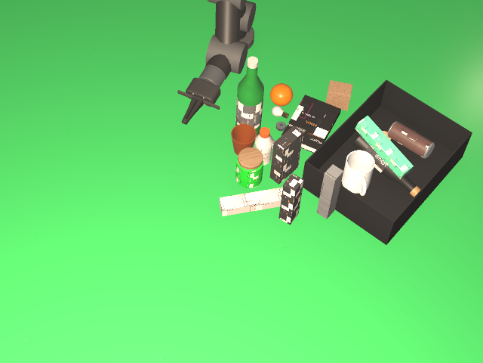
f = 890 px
the can @ (410, 139) depth estimate = 2.6 metres.
direct distance the can @ (410, 139)–the jar @ (249, 168) = 0.5 metres.
the box @ (286, 154) distance from lens = 2.5 metres.
range the spot at pixel (408, 150) to the box @ (286, 154) = 0.4 metres.
the jar @ (249, 168) camera distance = 2.5 metres.
